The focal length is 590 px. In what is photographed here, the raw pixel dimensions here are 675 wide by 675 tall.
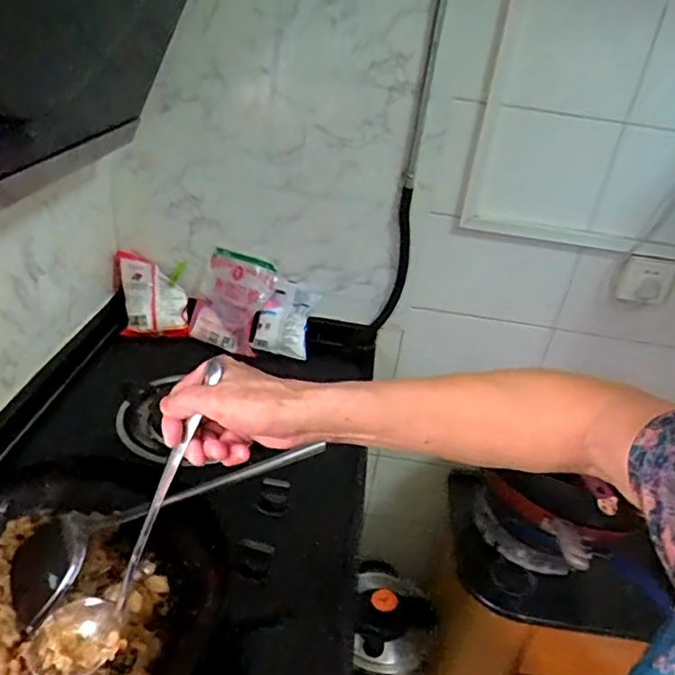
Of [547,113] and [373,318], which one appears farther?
[373,318]

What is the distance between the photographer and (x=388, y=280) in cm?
133.5

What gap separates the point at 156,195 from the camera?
1.261 m

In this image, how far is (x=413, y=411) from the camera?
0.447m

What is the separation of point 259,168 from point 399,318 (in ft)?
1.510

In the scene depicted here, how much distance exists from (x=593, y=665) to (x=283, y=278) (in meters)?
1.078

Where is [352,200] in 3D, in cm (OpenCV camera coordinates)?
(3.0, -28.2, 120.3)

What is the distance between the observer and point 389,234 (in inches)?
49.86

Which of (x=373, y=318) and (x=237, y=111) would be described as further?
(x=373, y=318)

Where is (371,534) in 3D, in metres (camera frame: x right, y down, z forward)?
(0.092, 0.538, 1.602)

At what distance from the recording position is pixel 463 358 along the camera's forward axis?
1.410 meters

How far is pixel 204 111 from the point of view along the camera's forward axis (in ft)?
4.008

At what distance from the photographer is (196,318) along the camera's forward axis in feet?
4.325

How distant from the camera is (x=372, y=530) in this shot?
1598mm

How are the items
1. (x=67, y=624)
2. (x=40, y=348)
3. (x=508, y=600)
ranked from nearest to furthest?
(x=67, y=624), (x=40, y=348), (x=508, y=600)

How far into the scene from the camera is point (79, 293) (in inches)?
47.20

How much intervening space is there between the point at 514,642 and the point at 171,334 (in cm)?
99.6

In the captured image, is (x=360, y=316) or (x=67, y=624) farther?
(x=360, y=316)

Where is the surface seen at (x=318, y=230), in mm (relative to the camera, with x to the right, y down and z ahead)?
(-44, -245, 1346)

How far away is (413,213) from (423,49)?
337 millimetres

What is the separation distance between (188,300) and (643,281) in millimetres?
987

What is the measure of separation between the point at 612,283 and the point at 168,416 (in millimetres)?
1067

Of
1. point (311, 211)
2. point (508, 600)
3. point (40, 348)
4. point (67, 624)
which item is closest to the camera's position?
point (67, 624)
